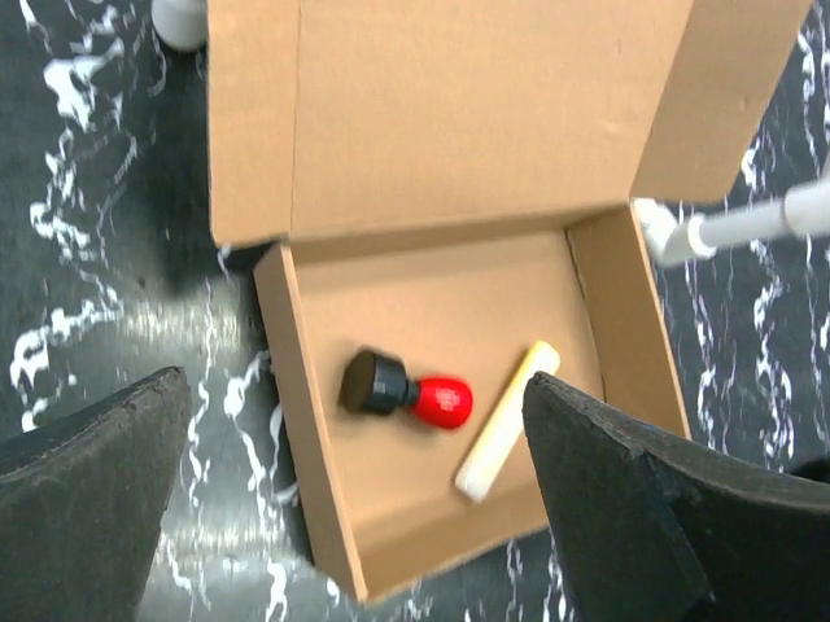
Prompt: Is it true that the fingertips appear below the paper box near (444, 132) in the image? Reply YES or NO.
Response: YES.

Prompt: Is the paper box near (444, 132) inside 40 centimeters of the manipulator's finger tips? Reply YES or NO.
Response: YES.

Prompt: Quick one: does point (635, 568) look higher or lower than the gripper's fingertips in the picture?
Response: Lower.

